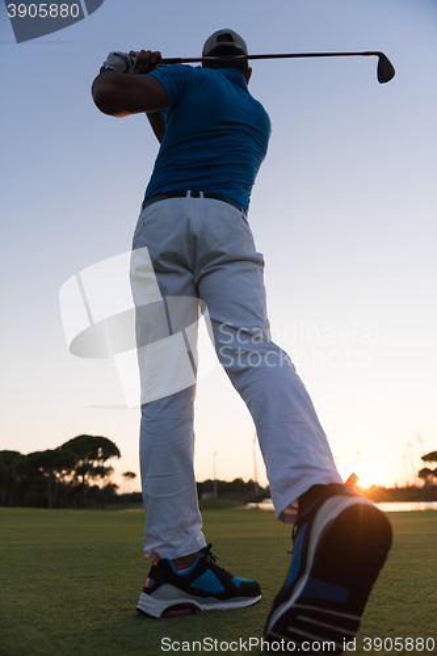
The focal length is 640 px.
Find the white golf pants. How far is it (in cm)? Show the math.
Position in the image: (246, 356)
Opposite edges: (198, 198), (204, 545)
Size in pixels = sqrt((204 - 198)**2 + (545 - 198)**2) = 347 px
Physical size ~ 93.7 cm
Distance from the camera = focal length * physical size / size in pixels = 640 * 93.7 / 347 = 172.8 cm
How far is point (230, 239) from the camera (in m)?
1.726
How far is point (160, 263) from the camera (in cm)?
178.4
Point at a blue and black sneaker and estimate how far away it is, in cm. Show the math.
Position in the image: (194, 588)
Opposite edges: (142, 592), (259, 585)
Size in pixels = sqrt((259 - 142)**2 + (592 - 585)**2) = 117 px
Physical size ~ 30.6 cm
Distance from the camera = focal length * physical size / size in pixels = 640 * 30.6 / 117 = 167.4 cm
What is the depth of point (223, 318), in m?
1.663
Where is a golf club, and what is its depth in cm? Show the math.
Position in the image: (382, 61)
Opposite edges: (162, 61), (393, 66)
Size in pixels = sqrt((393 - 162)**2 + (66 - 61)**2) = 231 px
Physical size ~ 93.4 cm
Distance from the camera = focal length * physical size / size in pixels = 640 * 93.4 / 231 = 258.8 cm
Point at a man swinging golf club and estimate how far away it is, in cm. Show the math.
Position in the image: (244, 350)
Opposite edges: (160, 57), (297, 644)
Size in pixels = sqrt((297 - 160)**2 + (644 - 57)**2) = 603 px
Physical size ~ 162.5 cm
Distance from the camera = focal length * physical size / size in pixels = 640 * 162.5 / 603 = 172.5 cm
